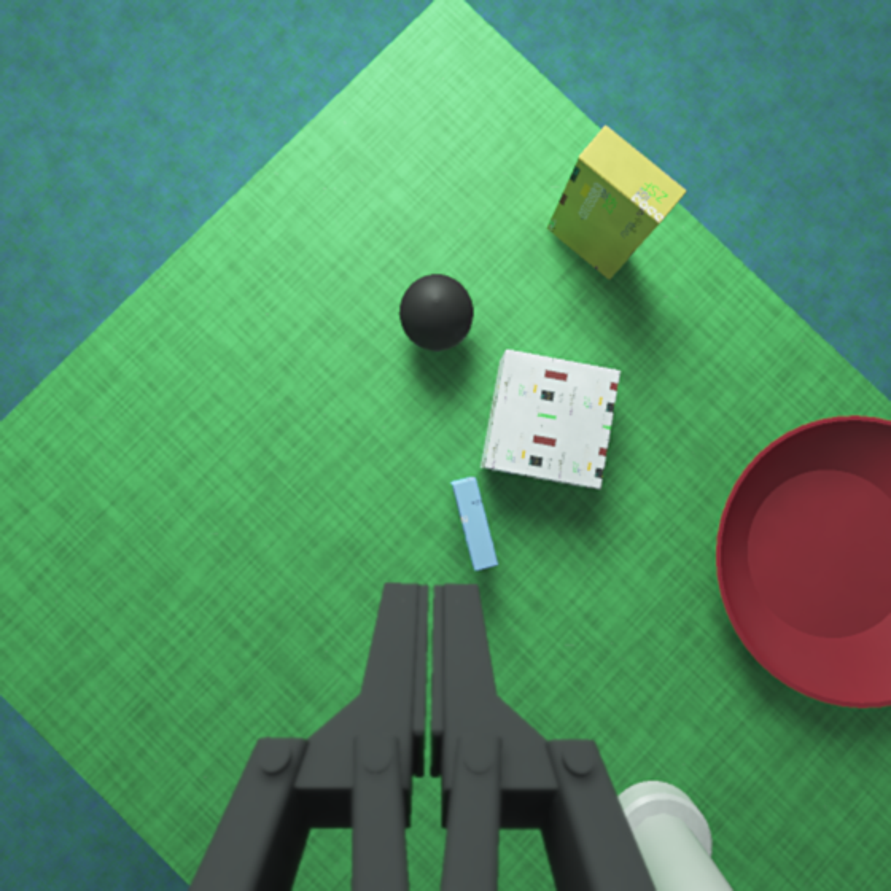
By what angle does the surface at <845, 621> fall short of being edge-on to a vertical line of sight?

approximately 90°

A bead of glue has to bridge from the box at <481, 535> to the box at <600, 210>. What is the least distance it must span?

approximately 232mm

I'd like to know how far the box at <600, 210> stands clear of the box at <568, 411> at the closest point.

approximately 97mm

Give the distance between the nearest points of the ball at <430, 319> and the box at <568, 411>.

approximately 37mm

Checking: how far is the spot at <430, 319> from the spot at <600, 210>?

approximately 164mm

